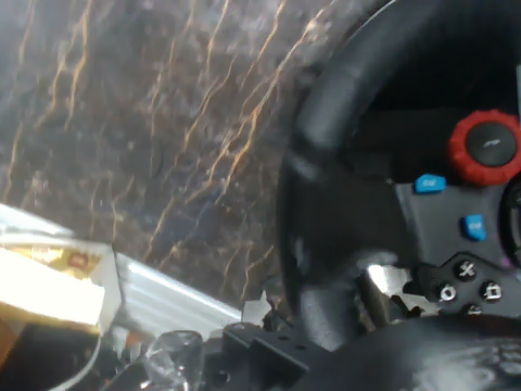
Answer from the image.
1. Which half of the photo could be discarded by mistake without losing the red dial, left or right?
left
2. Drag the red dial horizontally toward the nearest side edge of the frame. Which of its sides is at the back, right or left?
left
